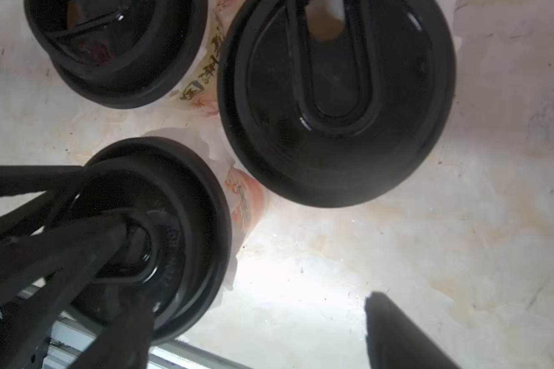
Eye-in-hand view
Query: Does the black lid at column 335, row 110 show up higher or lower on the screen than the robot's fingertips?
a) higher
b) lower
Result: a) higher
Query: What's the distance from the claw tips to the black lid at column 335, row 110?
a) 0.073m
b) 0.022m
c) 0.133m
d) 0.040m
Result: a) 0.073m
